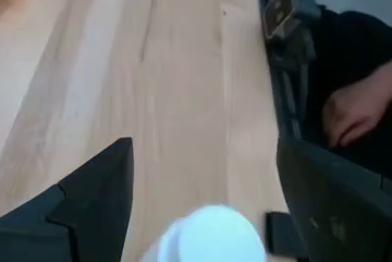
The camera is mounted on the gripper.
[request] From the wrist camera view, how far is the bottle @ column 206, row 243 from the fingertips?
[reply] About 3.7 centimeters straight-line.
